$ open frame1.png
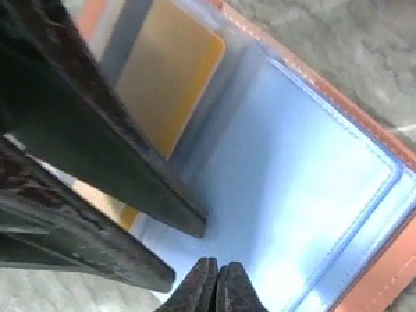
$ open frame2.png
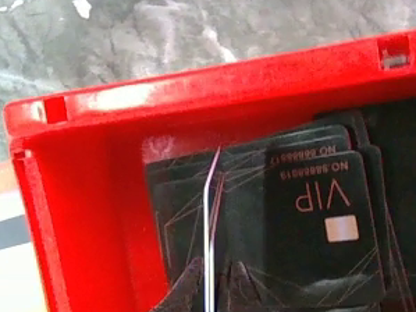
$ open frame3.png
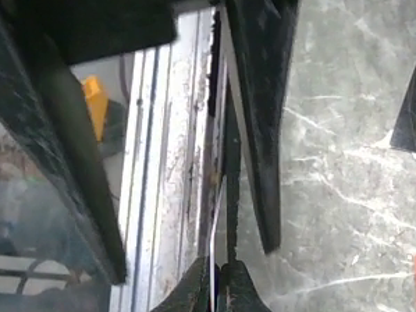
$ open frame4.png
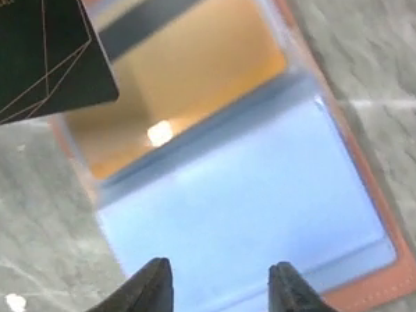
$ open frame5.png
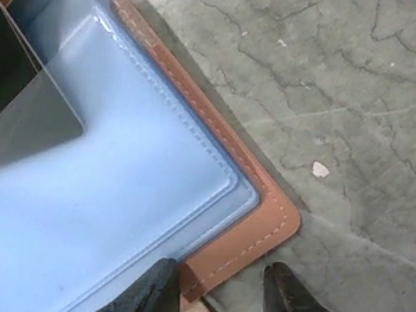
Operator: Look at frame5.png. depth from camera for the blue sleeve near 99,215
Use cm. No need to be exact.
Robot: 15 centimetres.
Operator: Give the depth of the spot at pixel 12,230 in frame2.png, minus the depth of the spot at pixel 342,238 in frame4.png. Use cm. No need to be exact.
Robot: 6 centimetres.
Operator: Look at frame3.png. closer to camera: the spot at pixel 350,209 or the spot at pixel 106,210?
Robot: The spot at pixel 106,210.
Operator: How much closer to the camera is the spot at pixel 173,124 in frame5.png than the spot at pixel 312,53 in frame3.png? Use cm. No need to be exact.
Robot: 24 centimetres.
